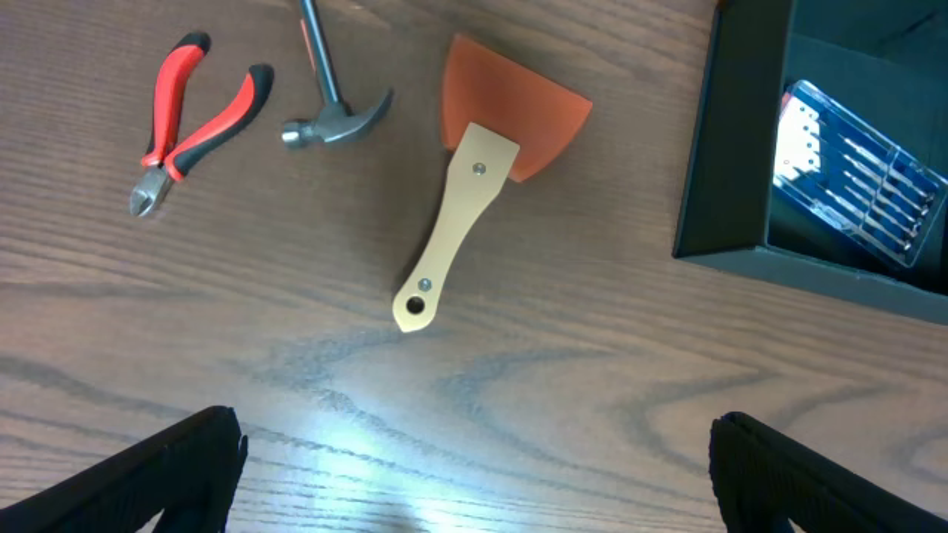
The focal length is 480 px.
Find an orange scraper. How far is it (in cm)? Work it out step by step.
Position in the image: (511, 116)
Edge pixels: (396, 320), (525, 68)
Size in the image = sqrt((525 - 396)^2 + (320 - 68)^2) = 283 px
Real size: about 17.5 cm
Depth = focal length * real size / size in the image = 480 * 17.5 / 283 = 29.7 cm
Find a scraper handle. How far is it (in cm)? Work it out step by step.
Position in the image: (482, 163)
Edge pixels: (402, 330), (495, 134)
Size in the image = sqrt((495 - 402)^2 + (330 - 134)^2) = 217 px
Real size: about 12.7 cm
Depth = focal length * real size / size in the image = 480 * 12.7 / 217 = 28.1 cm
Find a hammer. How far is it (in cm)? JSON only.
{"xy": [341, 126], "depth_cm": 28.0}
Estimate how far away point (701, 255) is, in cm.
28.4
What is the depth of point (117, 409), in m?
0.263
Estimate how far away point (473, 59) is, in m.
0.298
